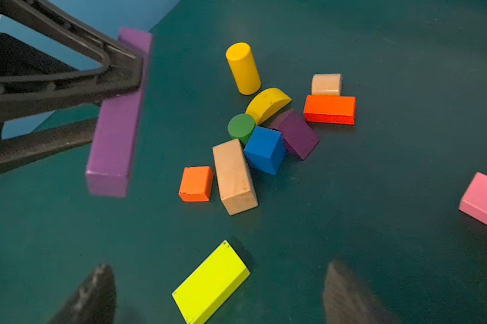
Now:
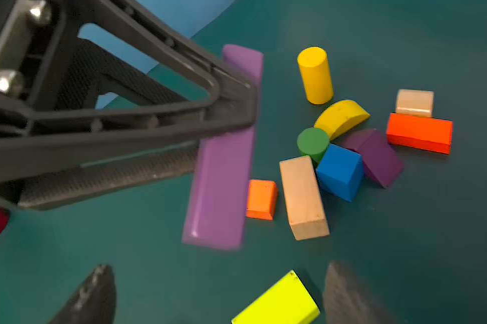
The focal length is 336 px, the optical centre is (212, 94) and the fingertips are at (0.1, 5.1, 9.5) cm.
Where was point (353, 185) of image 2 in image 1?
[276, 160]
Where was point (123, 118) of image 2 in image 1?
[24, 84]
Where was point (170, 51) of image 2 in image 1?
[67, 33]
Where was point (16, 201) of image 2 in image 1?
out of view
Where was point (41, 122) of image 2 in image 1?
out of view
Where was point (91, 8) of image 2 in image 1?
out of view
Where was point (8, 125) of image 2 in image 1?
out of view
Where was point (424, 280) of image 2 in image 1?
[334, 231]
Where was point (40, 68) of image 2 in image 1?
out of view
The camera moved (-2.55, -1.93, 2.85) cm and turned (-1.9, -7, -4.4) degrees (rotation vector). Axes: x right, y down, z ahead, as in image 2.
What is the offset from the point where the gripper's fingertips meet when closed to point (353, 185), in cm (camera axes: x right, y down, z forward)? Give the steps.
Match in image 1: (276, 160)
Lens distortion: small
Without the rotation = (276, 160) rotated by (1.9, 7, 4.4) degrees = (314, 157)
Parallax in x = 314 - 353 = -39 px
Pixels from centre = 314 - 212 = 102 px
Depth = (focal length × move right - pixels from centre × move ahead) / parallax = (336 × (-2.55) - 102 × 2.85) / (-39) = (-856.8 - 290.7) / (-39) = -1147.5 / (-39) = 29.4 cm
Right of the camera ≈ 12.4 cm
Down from the camera ≈ 7.5 cm
From the fingertips = (right, down, depth) - fingertips = (12.4, 7.5, 29.4) - (0.1, 5.1, 9.5) = (12.3, 2.4, 19.9) cm
Between the fingers? no
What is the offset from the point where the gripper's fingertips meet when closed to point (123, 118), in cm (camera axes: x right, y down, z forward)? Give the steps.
Match in image 1: (24, 84)
Lens distortion: small
Without the rotation = (24, 84) rotated by (1.9, 7, 4.4) degrees = (76, 62)
Parallax in y = 62 - 118 = -56 px
Pixels from centre = 62 - 94 = -32 px
Depth = (focal length × move down - pixels from centre × move ahead) / parallax = (336 × (-1.93) - (-32) × 2.85) / (-56) = (-648.48 - (-91.2)) / (-56) = -557.28 / (-56) = 10.0 cm
Right of the camera = (x - centre x) × depth / focal length = (123 - 212) × 10.0 / 336 = -2.6 cm
Down from the camera = (y - centre y) × depth / focal length = (118 - 94) × 10.0 / 336 = 0.7 cm
From the fingertips = (right, down, depth) - fingertips = (-2.6, 0.7, 10.0) - (0.1, 5.1, 9.5) = (-2.7, -4.4, 0.5) cm
Between the fingers? no
